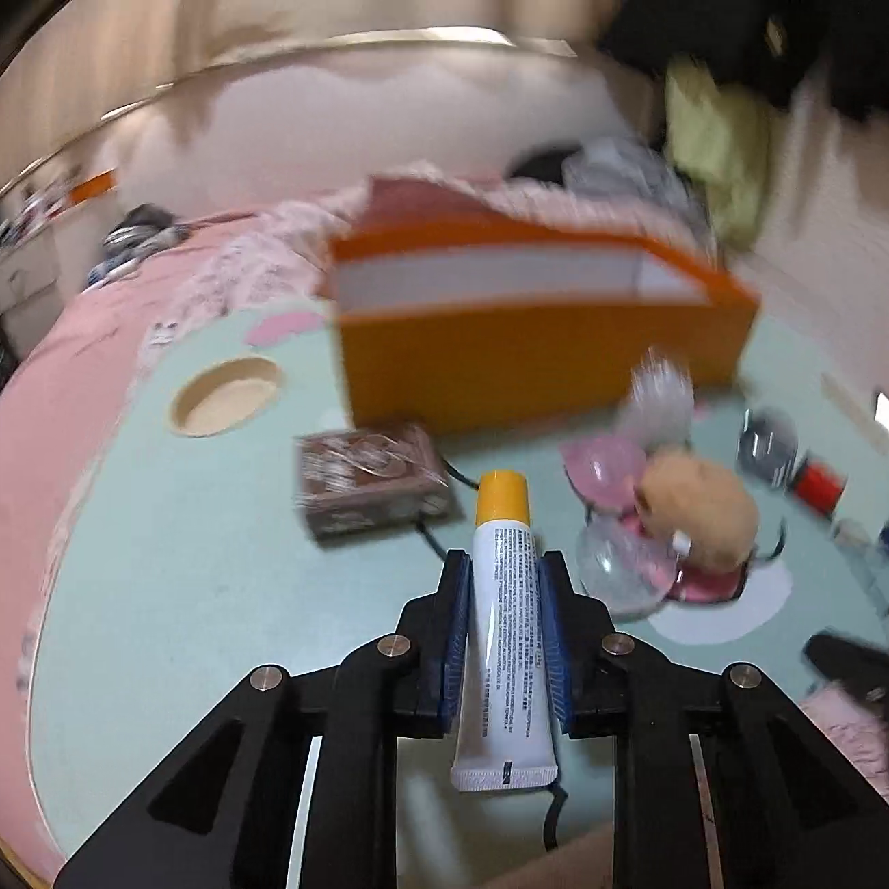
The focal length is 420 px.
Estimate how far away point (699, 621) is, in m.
0.134
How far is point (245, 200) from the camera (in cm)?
99.2
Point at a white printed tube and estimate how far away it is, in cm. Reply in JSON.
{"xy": [505, 637], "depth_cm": 9.4}
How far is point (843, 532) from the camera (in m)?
0.167
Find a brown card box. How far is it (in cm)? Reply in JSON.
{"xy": [370, 479], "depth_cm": 14.5}
